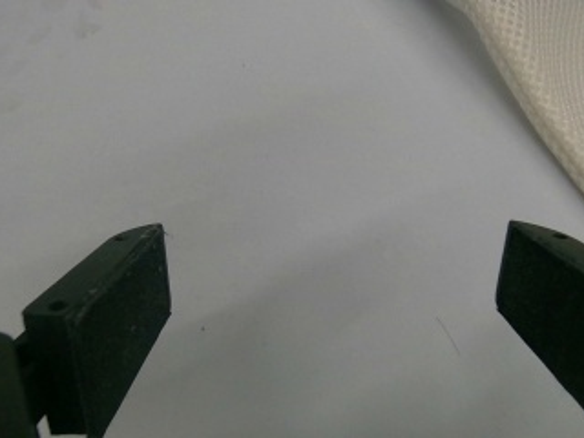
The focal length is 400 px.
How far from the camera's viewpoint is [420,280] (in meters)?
0.143

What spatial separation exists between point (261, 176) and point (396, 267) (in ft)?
0.208

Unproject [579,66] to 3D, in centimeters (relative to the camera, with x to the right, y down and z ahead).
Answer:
(13.6, -7.2, 18.5)

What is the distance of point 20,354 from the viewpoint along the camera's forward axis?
0.202 feet

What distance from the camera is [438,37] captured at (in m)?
0.202

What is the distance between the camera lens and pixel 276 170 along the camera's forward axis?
0.532 ft

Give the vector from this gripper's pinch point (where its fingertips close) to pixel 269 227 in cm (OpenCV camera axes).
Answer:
(-1.8, -0.4, 3.7)

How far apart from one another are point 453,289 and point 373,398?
4.8 centimetres

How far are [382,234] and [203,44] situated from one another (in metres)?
0.128

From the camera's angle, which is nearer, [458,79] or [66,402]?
[66,402]

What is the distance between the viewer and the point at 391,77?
188 millimetres

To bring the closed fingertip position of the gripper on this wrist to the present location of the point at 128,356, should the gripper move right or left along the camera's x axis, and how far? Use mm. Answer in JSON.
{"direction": "left", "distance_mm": 41}

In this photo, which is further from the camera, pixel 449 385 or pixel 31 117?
pixel 31 117

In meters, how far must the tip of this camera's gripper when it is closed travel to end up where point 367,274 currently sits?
0.037

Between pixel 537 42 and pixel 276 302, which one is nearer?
pixel 276 302

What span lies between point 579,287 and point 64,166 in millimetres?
173

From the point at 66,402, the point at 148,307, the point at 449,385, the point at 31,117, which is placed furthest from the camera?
the point at 31,117

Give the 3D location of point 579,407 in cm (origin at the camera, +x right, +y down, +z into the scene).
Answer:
(9.1, 6.0, 12.5)

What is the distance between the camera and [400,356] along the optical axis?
13.0cm

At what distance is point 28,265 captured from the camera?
5.56 inches

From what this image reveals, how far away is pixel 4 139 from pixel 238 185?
102mm

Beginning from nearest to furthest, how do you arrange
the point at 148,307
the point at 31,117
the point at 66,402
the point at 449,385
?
the point at 66,402
the point at 148,307
the point at 449,385
the point at 31,117

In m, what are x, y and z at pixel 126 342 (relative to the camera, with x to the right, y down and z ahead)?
(-0.032, 0.024, 0.076)

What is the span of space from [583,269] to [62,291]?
0.091 metres

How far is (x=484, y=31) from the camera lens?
0.586ft

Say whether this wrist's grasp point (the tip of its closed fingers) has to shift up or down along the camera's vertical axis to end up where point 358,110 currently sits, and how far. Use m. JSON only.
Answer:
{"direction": "up", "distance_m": 0.056}

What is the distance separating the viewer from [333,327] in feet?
0.441
